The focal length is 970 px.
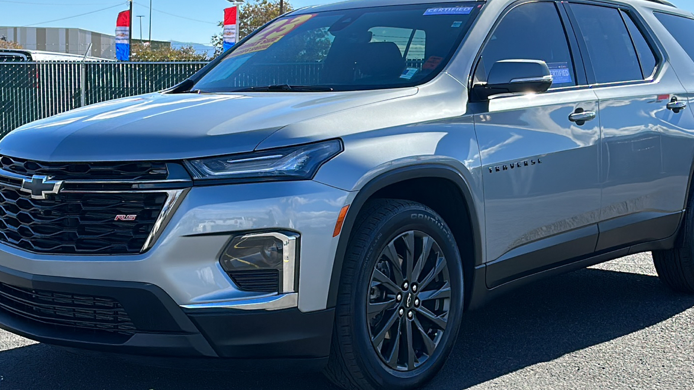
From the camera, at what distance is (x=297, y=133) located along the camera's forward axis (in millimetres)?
3742

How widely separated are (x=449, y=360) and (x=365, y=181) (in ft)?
4.51

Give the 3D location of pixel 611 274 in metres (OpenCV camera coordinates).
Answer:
(1.96, 0.59, 7.18)

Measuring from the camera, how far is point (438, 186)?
4416mm

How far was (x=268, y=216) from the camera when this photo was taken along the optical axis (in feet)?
11.8

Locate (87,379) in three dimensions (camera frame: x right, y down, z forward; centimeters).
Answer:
(-121, 86, 452)

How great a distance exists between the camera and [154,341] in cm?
368

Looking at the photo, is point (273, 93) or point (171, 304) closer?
point (171, 304)

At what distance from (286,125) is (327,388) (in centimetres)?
131

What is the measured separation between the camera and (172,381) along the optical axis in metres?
4.51

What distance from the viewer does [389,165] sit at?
3.97m

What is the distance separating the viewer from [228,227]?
11.8ft

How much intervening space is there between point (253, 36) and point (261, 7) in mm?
74192

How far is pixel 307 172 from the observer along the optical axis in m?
3.71

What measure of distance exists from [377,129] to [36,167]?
4.61 ft

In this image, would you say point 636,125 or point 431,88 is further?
point 636,125

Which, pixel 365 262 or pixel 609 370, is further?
pixel 609 370

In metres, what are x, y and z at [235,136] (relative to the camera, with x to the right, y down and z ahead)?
(-0.43, -0.22, 3.70)

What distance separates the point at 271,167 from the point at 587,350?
226cm

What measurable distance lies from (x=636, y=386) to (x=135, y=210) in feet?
7.85

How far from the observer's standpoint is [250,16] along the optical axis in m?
78.0

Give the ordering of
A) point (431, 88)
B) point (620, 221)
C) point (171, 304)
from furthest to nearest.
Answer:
point (620, 221), point (431, 88), point (171, 304)

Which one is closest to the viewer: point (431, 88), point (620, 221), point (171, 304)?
point (171, 304)
